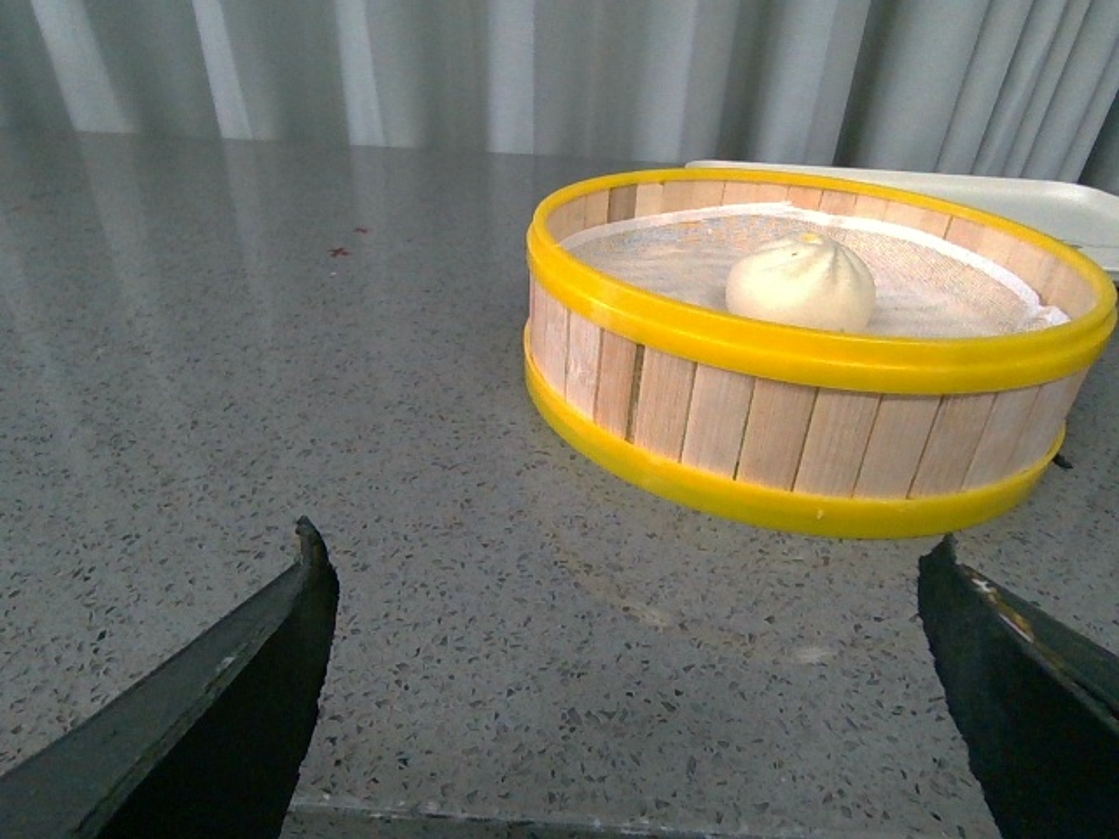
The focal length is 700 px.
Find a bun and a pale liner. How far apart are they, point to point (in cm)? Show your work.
Bun: pixel (801, 282), depth ≈ 26.6 cm
Pale liner: pixel (665, 264), depth ≈ 35.2 cm
Difference across the image ≈ 4.7 cm
Depth difference = 35.2 − 26.6 = 8.6 cm
Distance = √(difference across the image² + depth difference²) = √(4.7² + 8.6²) = 9.8 cm
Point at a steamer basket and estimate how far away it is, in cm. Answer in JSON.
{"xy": [771, 430], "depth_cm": 20.7}
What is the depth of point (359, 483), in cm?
23.6
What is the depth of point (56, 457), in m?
0.24
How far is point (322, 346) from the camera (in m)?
0.33
